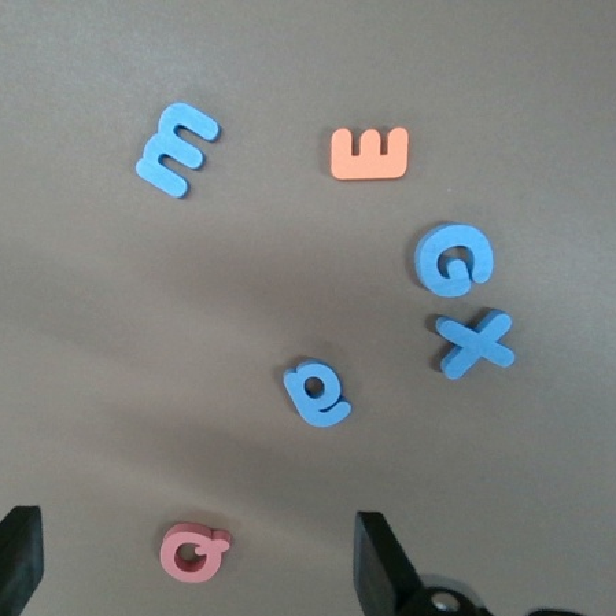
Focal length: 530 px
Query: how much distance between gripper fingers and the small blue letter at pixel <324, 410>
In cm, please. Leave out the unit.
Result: 11.1
